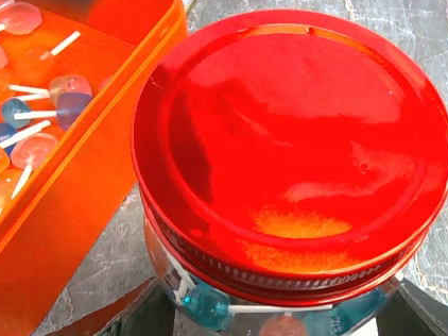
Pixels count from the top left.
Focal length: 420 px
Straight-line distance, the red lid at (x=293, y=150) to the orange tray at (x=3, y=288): 135mm.
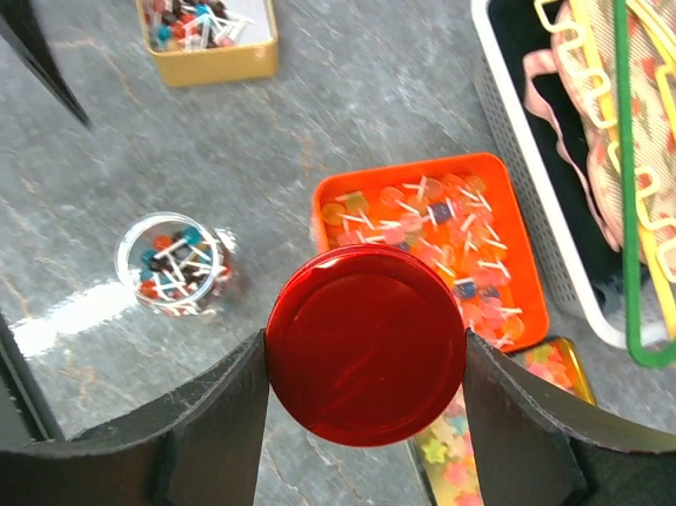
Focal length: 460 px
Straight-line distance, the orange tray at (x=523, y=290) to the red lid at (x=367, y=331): 337mm.
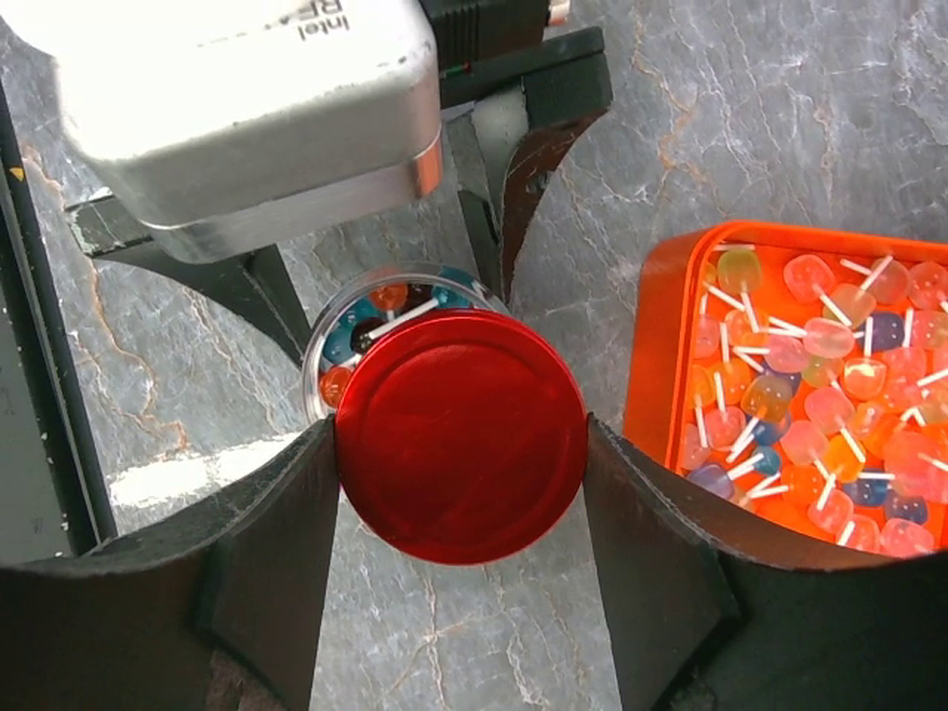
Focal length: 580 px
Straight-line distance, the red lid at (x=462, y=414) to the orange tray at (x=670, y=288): 150mm.
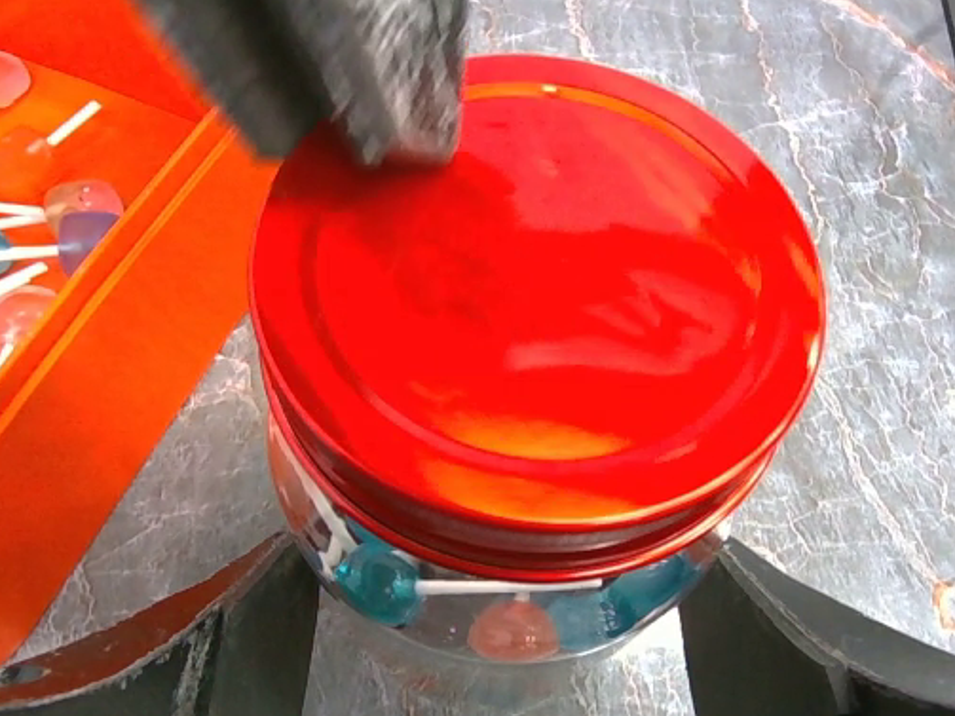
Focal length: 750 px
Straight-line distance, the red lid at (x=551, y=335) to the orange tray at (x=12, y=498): 140mm.
